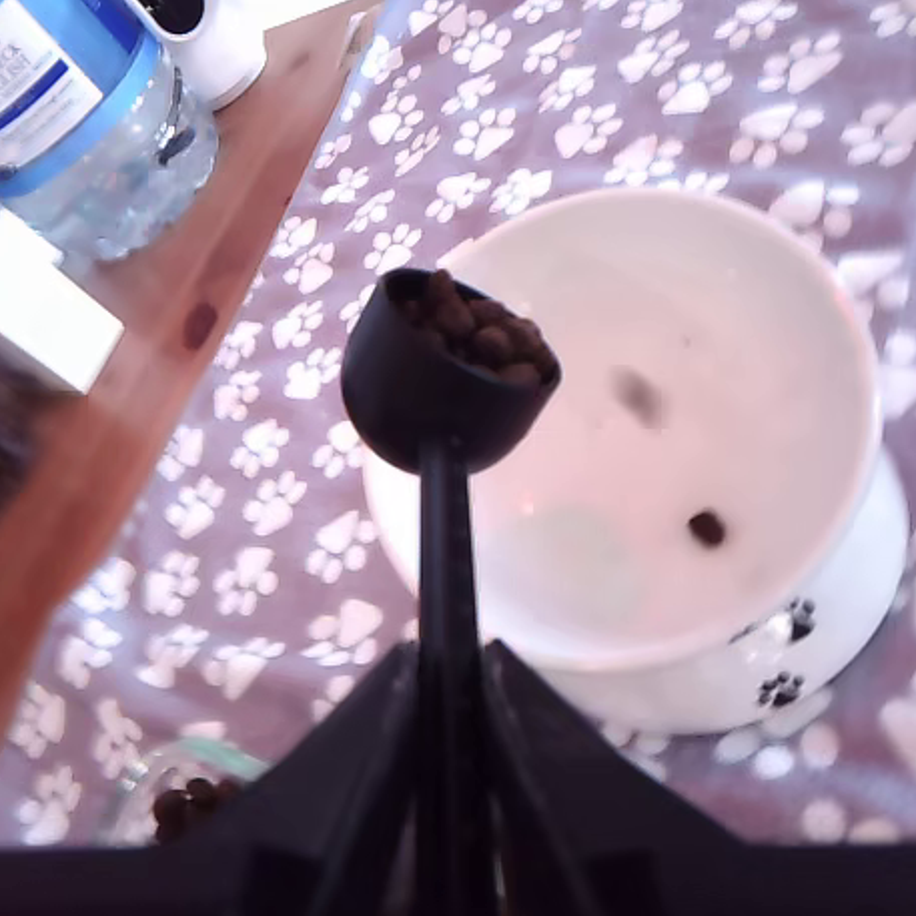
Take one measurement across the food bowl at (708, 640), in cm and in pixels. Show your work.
Physical size ~ 14.4 cm
Edges: (655, 191), (710, 729)
Apparent size = sqrt((710 - 655)**2 + (729 - 191)**2) = 541 px
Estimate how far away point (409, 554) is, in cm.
24.0
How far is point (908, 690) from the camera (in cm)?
22.4
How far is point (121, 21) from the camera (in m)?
0.564
